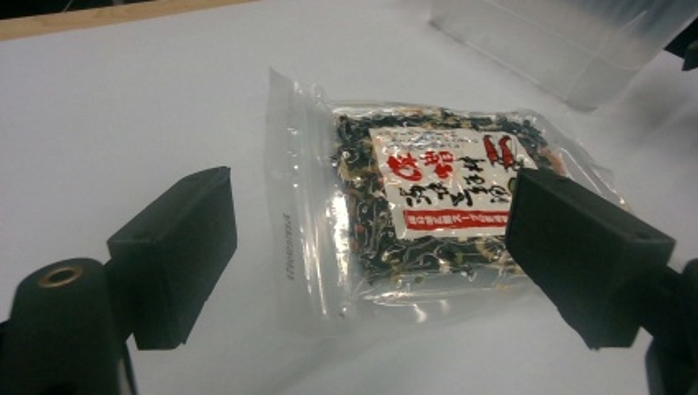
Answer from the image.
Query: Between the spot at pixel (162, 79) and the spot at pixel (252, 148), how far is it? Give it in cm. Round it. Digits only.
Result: 11
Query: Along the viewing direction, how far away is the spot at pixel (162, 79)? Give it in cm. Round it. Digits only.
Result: 29
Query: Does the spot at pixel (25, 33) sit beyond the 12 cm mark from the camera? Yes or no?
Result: yes
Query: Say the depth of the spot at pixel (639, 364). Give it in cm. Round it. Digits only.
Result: 19
